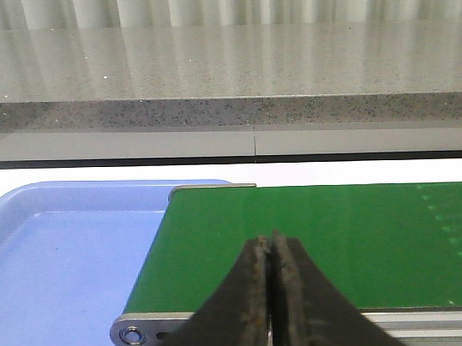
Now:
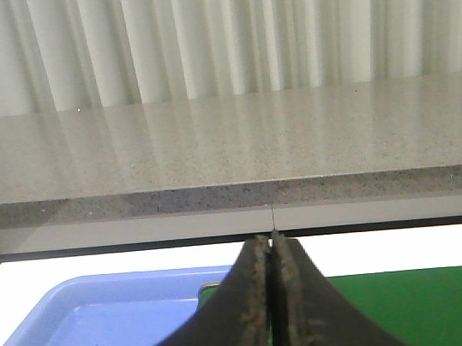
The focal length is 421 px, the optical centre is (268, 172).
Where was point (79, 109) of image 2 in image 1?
[52, 28]
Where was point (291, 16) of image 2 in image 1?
out of view
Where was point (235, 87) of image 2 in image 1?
[222, 19]
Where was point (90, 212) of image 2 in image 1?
[56, 120]
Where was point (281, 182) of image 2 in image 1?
[266, 100]
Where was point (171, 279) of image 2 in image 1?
[142, 189]
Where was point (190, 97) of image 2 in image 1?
[174, 24]
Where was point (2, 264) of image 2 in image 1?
out of view
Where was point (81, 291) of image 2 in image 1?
[42, 196]
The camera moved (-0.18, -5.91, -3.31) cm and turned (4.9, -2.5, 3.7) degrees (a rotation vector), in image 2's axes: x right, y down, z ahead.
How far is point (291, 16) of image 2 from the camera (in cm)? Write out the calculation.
In image 1: out of view, so can't triangulate
Depth by eye ≈ 101.4 cm
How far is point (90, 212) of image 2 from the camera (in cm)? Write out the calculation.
In image 1: (56, 120)
Lens distortion: small
Corrected for the turn = (56, 120) rotated by (-4.9, 2.5, -3.7) degrees = (78, 170)
Disparity in y = 170 - 212 = -42 px
Pixels from centre = 170 - 172 = -2 px
Depth = (focal length * move down - pixels from centre * move ahead) / disparity = (421 * (-5.91) - (-2) * (-3.31)) / (-42) = (-2488.11 - 6.62) / (-42) = -2494.73 / (-42) = 59.4 cm
